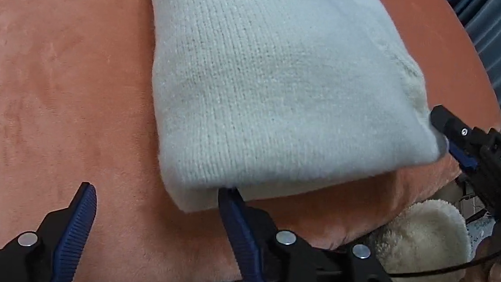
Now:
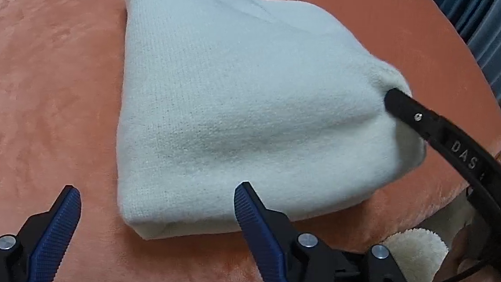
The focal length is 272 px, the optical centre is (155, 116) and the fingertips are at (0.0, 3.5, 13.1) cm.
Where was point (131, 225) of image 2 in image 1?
[172, 194]
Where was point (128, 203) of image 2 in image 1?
[174, 164]
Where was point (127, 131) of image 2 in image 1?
[168, 73]
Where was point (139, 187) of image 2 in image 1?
[189, 144]
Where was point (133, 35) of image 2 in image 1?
out of view
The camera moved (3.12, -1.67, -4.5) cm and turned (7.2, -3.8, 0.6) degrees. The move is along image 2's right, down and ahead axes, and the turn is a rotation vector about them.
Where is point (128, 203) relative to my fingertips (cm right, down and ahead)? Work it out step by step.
Same point in image 1: (174, 164)
Lens distortion: small
Without the rotation = (174, 164) rotated by (-7.2, 3.8, -0.6) degrees = (194, 200)
Parallax in x = 194 − 128 = 66 px
Pixels from centre = 194 − 155 = 39 px
Depth = (focal length × move right − pixels from centre × move ahead) ÷ parallax = (272 × 3.12 − 39 × (-4.5)) ÷ 66 = (848.64 − (-175.5)) ÷ 66 = 1024.14 ÷ 66 = 15.5 cm
Right of the camera ≈ -1.6 cm
Down from the camera ≈ 5.2 cm
From the fingertips = (right, down, depth) − fingertips = (-1.6, 5.2, 15.5) − (0.0, 3.5, 13.1) = (-1.6, 1.7, 2.4) cm
Between the fingers? no
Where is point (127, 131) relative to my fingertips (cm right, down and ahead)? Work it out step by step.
Same point in image 1: (168, 73)
Lens distortion: small
Without the rotation = (168, 73) rotated by (-7.2, 3.8, -0.6) degrees = (186, 107)
Parallax in x = 186 − 127 = 59 px
Pixels from centre = 186 − 155 = 31 px
Depth = (focal length × move right − pixels from centre × move ahead) ÷ parallax = (272 × 3.12 − 31 × (-4.5)) ÷ 59 = (848.64 − (-139.5)) ÷ 59 = 988.14 ÷ 59 = 16.7 cm
Right of the camera = (x − centre x) × depth ÷ focal length = (127 − 155) × 16.7 ÷ 272 = -1.7 cm
Down from the camera = (y − centre y) × depth ÷ focal length = (131 − 116) × 16.7 ÷ 272 = 0.9 cm
From the fingertips = (right, down, depth) − fingertips = (-1.7, 0.9, 16.7) − (0.0, 3.5, 13.1) = (-1.7, -2.6, 3.6) cm
Between the fingers? no
